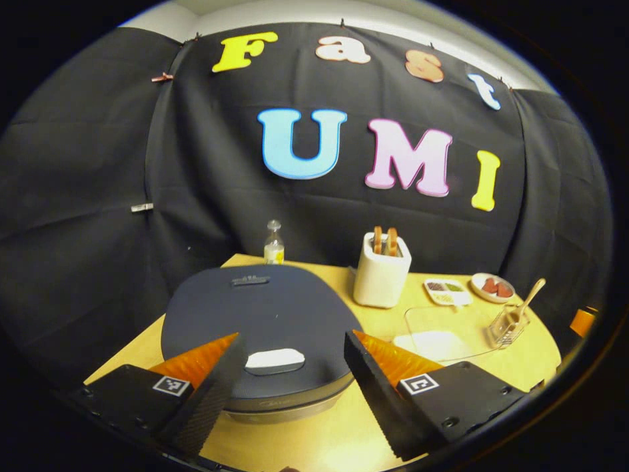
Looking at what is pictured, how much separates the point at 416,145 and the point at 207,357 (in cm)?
86.9

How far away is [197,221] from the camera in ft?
2.54

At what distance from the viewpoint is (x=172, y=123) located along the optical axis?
66.2 cm

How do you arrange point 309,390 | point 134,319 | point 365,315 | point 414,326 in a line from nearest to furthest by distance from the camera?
point 309,390 < point 414,326 < point 365,315 < point 134,319

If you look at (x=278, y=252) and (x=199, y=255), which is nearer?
(x=278, y=252)

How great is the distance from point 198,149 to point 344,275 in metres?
0.78

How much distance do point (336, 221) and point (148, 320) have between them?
98.3 centimetres

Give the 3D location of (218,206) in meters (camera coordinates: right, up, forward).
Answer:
(-0.368, 0.132, 0.753)

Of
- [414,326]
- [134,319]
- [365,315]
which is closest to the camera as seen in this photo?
[414,326]

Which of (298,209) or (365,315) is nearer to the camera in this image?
(365,315)

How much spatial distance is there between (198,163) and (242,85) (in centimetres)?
42.4

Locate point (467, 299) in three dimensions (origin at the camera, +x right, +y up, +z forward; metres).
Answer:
(0.505, -0.226, 0.533)

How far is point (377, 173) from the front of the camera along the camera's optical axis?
71.7 centimetres

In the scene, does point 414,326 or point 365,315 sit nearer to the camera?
point 414,326

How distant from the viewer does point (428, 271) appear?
0.80 meters

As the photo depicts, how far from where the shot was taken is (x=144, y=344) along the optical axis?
0.28 metres

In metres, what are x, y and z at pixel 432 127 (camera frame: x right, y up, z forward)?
(0.471, 0.475, 0.629)

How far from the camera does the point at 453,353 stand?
304mm

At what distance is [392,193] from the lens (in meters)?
0.73

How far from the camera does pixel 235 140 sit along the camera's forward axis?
2.300 feet

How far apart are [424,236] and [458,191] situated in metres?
0.26

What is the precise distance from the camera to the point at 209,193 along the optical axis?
0.74 metres

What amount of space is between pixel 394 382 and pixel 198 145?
36.60 inches
